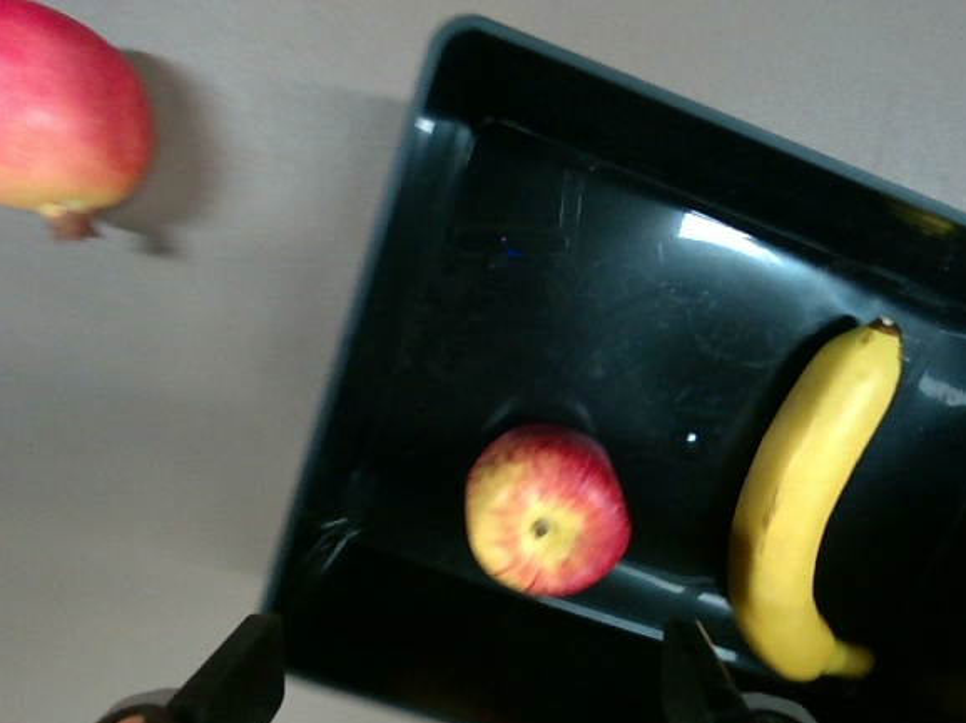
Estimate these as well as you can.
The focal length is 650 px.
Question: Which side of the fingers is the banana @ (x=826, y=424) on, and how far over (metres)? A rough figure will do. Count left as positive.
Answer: -0.15

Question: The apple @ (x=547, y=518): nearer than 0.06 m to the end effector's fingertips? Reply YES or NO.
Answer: NO

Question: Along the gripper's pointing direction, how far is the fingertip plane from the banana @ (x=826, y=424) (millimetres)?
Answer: 124

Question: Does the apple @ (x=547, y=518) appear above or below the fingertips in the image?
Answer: above

